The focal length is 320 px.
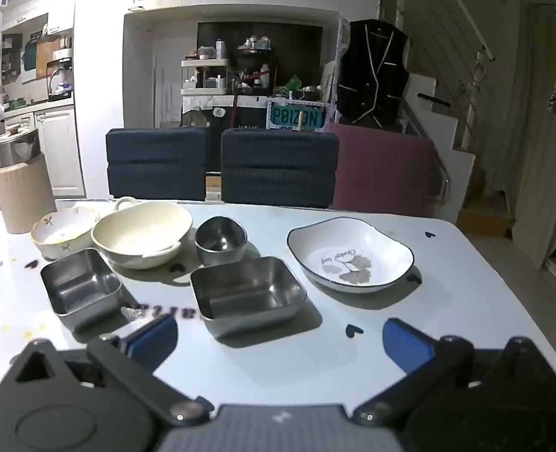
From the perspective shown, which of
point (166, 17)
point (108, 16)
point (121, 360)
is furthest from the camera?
point (166, 17)

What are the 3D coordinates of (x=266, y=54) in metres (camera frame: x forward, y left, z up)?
(1.994, 0.082, 1.203)

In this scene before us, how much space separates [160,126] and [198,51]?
0.779 m

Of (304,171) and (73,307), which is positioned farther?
(304,171)

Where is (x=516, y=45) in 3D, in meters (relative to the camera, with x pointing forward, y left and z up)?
(1.852, -2.072, 1.644)

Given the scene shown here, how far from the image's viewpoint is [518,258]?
208.3cm

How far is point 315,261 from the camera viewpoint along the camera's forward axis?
1.641 feet

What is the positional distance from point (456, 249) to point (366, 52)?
1688 mm

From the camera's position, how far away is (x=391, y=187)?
1.972 meters

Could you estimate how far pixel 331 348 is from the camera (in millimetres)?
338

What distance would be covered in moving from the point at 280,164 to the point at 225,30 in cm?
172.1

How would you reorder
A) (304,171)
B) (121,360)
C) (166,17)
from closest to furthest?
(121,360)
(304,171)
(166,17)

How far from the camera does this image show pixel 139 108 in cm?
220.5

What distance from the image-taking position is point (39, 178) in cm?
53.9

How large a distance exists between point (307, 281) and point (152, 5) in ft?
6.999

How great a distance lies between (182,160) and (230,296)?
2.449 feet

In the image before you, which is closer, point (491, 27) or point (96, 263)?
point (96, 263)

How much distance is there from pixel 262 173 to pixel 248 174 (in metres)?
0.046

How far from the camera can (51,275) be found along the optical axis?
0.372m

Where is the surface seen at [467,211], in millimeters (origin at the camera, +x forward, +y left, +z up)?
(2322, -1578, 147)

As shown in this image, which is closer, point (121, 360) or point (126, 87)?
point (121, 360)

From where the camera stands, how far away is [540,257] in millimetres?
1937

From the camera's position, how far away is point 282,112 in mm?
2024
